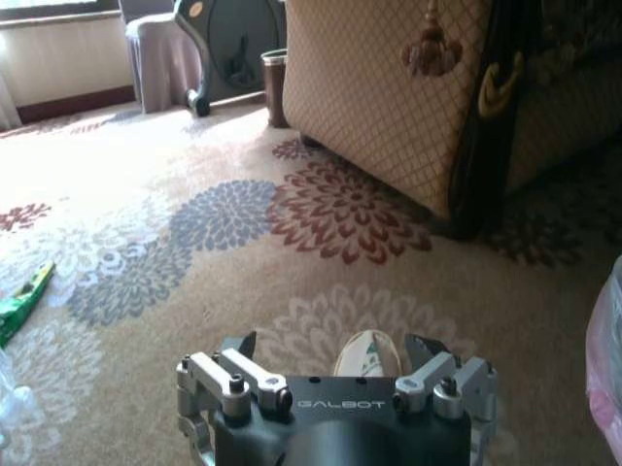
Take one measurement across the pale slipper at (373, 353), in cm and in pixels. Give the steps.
True span ≈ 9.3 cm
Edge pixels: (340, 353), (397, 353)
Apparent span = 397 − 340 = 57 px
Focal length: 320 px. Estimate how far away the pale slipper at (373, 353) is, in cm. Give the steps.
Distance from the camera = focal length × true span ÷ apparent span = 320 × 9.3 ÷ 57 = 52.2 cm
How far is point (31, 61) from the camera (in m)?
2.179
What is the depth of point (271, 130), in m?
1.544
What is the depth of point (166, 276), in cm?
76.8
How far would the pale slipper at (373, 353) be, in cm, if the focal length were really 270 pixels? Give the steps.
Distance from the camera = focal length × true span ÷ apparent span = 270 × 9.3 ÷ 57 = 44.1 cm
